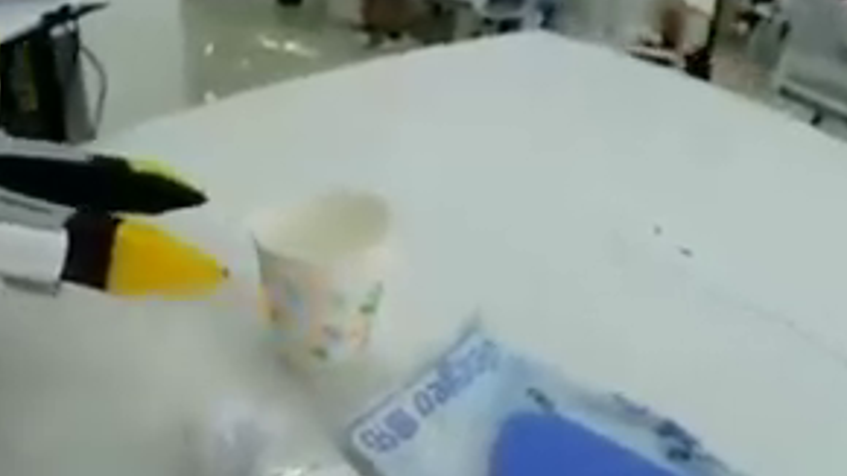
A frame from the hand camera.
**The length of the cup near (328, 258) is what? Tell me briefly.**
It measures roughly 8.4 cm.

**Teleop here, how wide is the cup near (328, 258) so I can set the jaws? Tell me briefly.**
Somewhere near 6.0 cm.

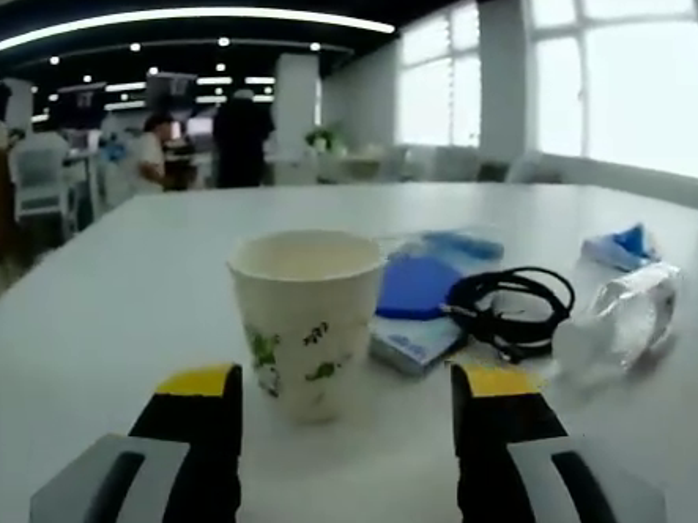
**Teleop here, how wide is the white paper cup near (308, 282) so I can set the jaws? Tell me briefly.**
Somewhere near 5.5 cm.

